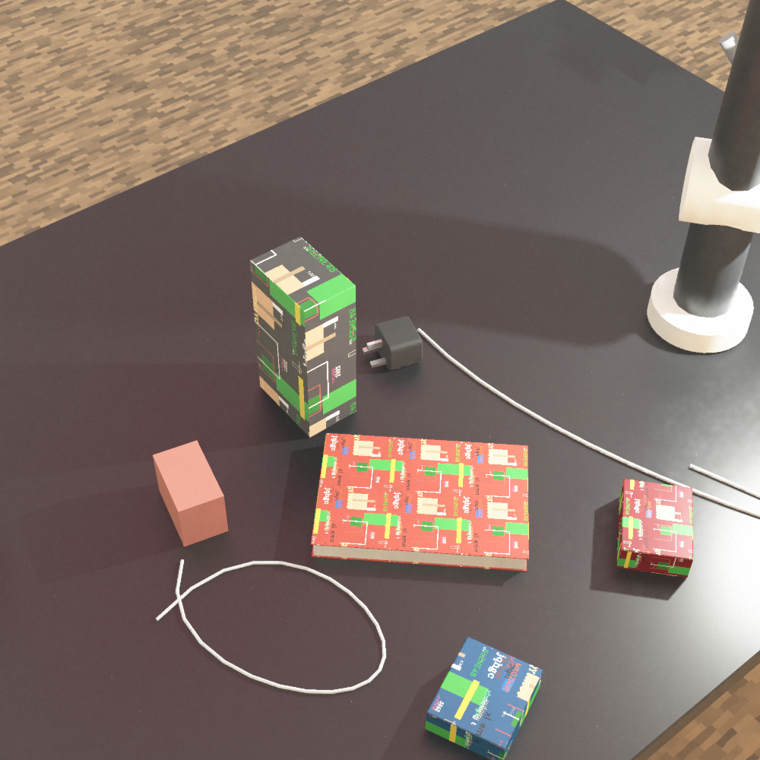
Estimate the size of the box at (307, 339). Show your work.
Actual size ≈ 20.5 cm
Endpoints: (299, 236), (315, 433)
Size in the image = √((315 - 299)² + (433 - 236)²) = 198 px
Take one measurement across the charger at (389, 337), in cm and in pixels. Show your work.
Actual size ≈ 5.3 cm
Endpoints: (385, 321), (398, 368)
Size in the image = √((398 - 385)² + (368 - 321)²) = 49 px
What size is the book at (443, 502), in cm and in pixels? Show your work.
Actual size ≈ 20.3 cm
Endpoints: (318, 494), (527, 508)
Size in the image = √((527 - 318)² + (508 - 494)²) = 209 px
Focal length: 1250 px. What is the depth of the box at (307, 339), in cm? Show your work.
Distance = focal length · actual size / size in the image = 1250 · 20.5 / 198 = 129.4 cm
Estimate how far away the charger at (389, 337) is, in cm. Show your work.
Distance = focal length · actual size / size in the image = 1250 · 5.3 / 49 = 135.2 cm
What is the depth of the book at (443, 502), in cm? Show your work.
Distance = focal length · actual size / size in the image = 1250 · 20.3 / 209 = 121.4 cm
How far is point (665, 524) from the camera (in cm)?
118.8
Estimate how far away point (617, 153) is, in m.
1.641
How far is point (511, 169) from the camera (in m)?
1.614
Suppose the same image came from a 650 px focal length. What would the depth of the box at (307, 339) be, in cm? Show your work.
Distance = focal length · actual size / size in the image = 650 · 20.5 / 198 = 67.3 cm
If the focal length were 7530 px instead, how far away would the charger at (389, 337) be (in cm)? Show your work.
Distance = focal length · actual size / size in the image = 7530 · 5.3 / 49 = 814.5 cm
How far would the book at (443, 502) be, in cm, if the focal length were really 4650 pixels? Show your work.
Distance = focal length · actual size / size in the image = 4650 · 20.3 / 209 = 451.7 cm
